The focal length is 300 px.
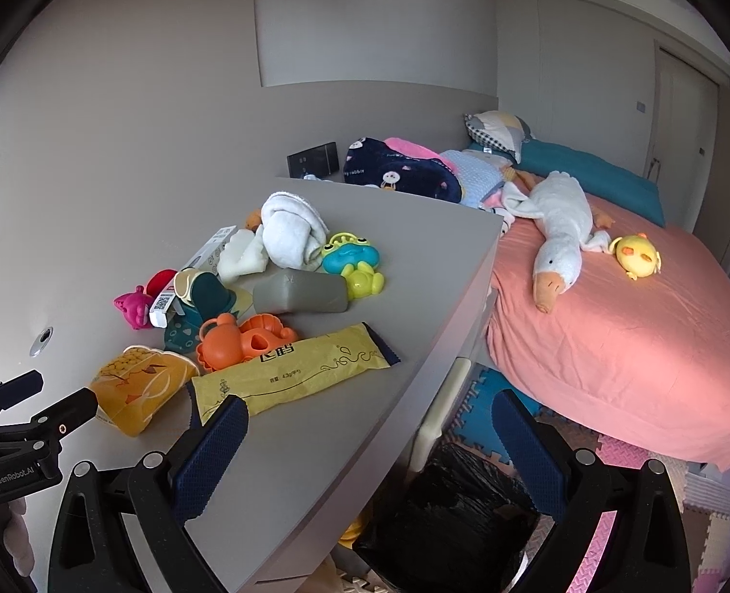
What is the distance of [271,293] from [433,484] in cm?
69.9

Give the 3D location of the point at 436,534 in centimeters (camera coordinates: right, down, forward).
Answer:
(18.9, 62.8, 58.2)

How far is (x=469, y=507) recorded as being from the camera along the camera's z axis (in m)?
0.63

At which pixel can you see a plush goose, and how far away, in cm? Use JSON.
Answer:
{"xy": [560, 233], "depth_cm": 74.2}

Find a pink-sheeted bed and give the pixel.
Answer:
(635, 335)

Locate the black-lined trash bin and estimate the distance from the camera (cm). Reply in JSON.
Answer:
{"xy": [446, 524], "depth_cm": 60.3}

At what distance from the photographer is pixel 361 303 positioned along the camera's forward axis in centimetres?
25.9

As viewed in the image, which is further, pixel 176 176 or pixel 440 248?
pixel 176 176

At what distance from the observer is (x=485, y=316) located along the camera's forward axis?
2.296 ft

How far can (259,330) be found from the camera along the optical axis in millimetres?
203

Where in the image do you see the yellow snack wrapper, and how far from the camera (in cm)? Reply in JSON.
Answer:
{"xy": [291, 374], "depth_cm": 17.9}

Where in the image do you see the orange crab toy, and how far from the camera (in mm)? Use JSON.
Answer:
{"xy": [238, 342], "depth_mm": 197}

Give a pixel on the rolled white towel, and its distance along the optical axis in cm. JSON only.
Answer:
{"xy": [291, 228], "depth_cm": 26.8}

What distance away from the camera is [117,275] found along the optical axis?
0.35 metres

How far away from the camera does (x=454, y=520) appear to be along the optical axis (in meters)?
0.61

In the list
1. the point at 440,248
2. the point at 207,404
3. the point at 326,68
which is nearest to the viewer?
the point at 207,404

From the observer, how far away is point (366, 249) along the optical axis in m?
0.28

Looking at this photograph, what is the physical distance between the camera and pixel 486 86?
1.74m

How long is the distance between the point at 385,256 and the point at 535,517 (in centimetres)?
67.8

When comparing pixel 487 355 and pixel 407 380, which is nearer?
pixel 407 380

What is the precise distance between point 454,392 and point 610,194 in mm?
1679

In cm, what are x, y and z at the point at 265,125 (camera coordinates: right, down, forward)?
(-21.3, -36.9, 53.4)

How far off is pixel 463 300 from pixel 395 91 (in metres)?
0.94
